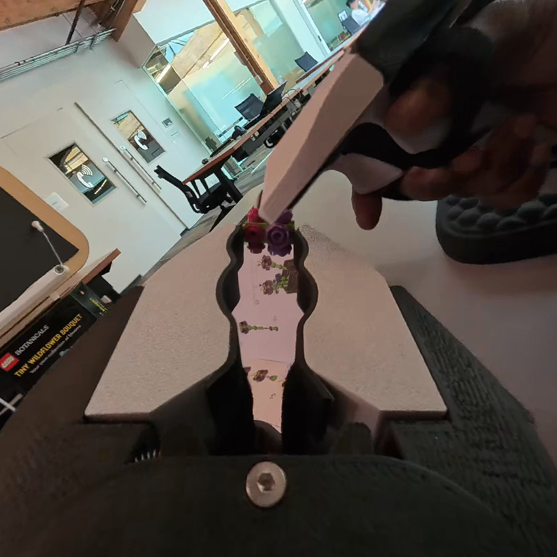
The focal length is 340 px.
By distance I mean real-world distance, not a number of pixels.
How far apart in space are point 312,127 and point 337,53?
4.62 metres

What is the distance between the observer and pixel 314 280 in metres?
0.10

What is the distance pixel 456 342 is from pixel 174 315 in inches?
2.65

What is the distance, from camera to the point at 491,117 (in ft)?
0.46

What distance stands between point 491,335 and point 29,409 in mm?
204

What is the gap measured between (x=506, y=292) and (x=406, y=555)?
0.20m

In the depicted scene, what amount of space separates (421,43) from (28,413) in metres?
0.14

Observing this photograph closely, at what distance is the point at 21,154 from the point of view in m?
3.99

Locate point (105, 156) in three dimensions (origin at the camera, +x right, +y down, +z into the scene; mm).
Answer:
(-2529, -1800, 4687)

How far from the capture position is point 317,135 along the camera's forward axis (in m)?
0.10

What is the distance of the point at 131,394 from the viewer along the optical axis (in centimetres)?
6.7

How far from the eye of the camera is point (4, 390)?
151.0 cm

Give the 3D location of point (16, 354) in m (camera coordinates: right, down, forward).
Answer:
(-0.298, 0.083, 0.379)

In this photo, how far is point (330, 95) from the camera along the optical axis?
0.334 ft

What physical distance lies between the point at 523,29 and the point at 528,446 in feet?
0.47

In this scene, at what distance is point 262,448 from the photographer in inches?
8.77

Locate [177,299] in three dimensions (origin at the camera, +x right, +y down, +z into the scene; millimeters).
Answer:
(-27, 5, 89)

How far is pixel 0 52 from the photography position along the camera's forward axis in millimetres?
3747
